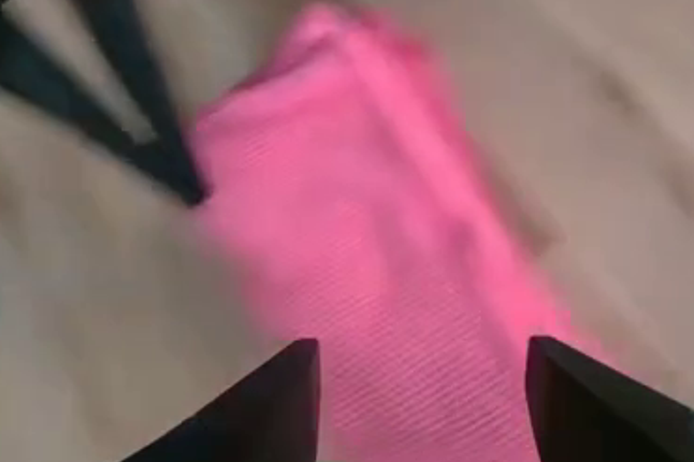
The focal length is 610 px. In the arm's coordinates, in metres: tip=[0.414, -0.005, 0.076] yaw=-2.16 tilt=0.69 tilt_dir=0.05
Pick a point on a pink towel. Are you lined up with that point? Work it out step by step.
Pink towel: pixel (350, 219)
Where the gripper would land if lowered straight down: (526, 366)
Error right in the picture ≈ -0.056 m
Error up in the picture ≈ 0.049 m
Picture right, in the arm's axes = (cos(yaw), sin(yaw)) = (cos(-2.16), sin(-2.16)) = (-0.556, -0.831)
Picture up, in the arm's axes = (-sin(yaw), cos(yaw)) = (0.831, -0.556)
Move = error right × picture right + error up × picture up = -0.056 × (-0.556, -0.831) + 0.049 × (0.831, -0.556) = (0.072, 0.019) m
Goal = tip + move = (0.414, -0.005) + (0.072, 0.019) = (0.486, 0.014) m
Length of the move = √(0.072² + 0.019²) = 0.074 m
Lined up (within 0.02 m)? 0.074 ≥ 0.02, so no
